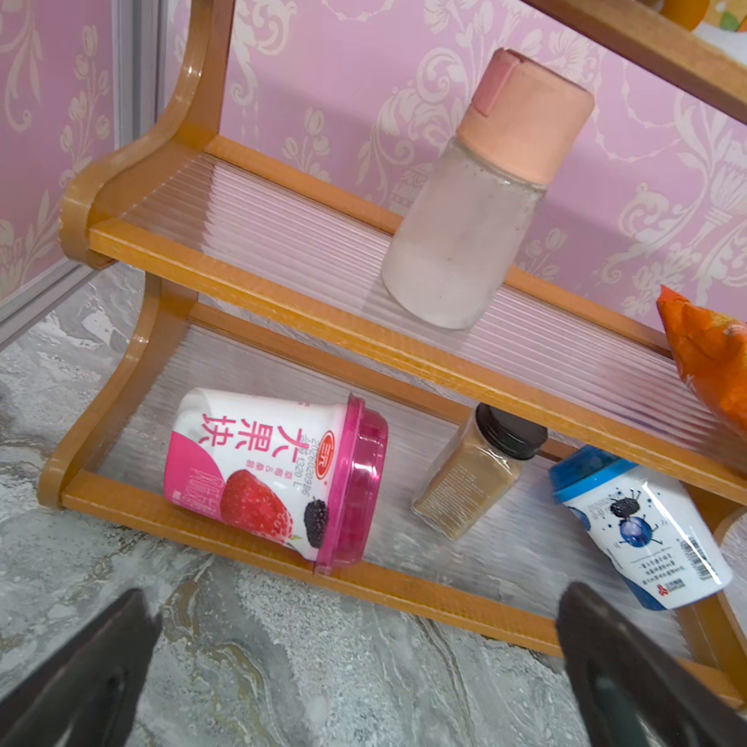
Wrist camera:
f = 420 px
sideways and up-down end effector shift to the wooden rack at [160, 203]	Left 0.101 meters, up 0.061 meters
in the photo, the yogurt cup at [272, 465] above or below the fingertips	Above
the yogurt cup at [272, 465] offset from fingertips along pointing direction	0.113 meters
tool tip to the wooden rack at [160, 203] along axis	0.165 meters
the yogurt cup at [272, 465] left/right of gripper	Left
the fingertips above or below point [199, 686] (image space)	Above
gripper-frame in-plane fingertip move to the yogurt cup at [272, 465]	Left 0.045 meters, down 0.055 meters
